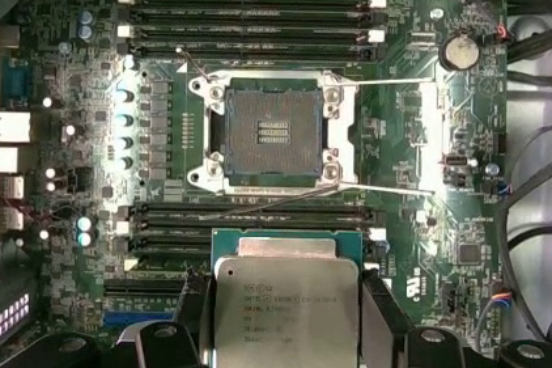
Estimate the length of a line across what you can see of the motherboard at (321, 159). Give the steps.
Real span ≈ 29.0 cm
Opposite edges: (32, 162), (503, 158)
Span in pixels = √((503 - 32)² + (162 - 158)²) = 471 px
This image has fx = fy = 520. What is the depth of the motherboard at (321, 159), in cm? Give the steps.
Depth = focal length × real span / span in pixels = 520 × 29.0 / 471 = 32.0 cm
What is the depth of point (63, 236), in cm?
31.9
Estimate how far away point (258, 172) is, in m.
0.315
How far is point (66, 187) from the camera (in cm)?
31.9
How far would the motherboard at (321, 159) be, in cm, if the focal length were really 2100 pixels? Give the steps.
Depth = focal length × real span / span in pixels = 2100 × 29.0 / 471 = 129.3 cm
